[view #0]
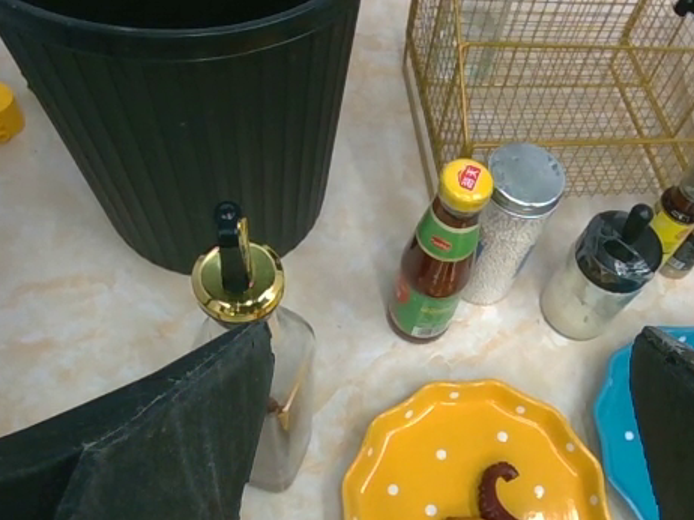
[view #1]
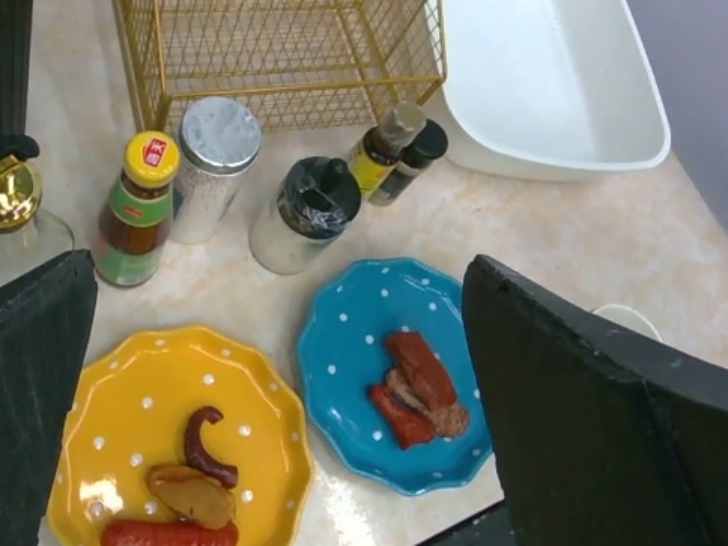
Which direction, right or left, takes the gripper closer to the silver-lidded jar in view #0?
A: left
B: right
B
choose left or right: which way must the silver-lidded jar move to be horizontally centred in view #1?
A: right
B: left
A
